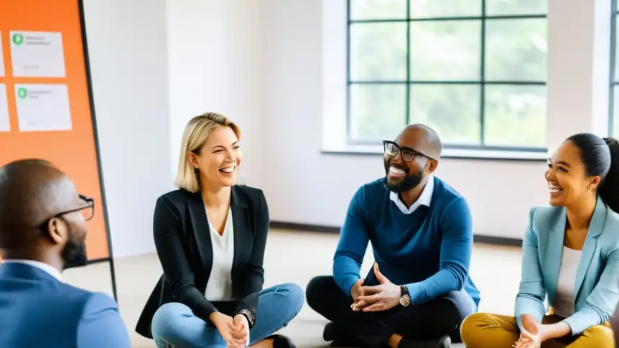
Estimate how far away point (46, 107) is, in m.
5.316
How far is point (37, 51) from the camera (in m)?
5.312
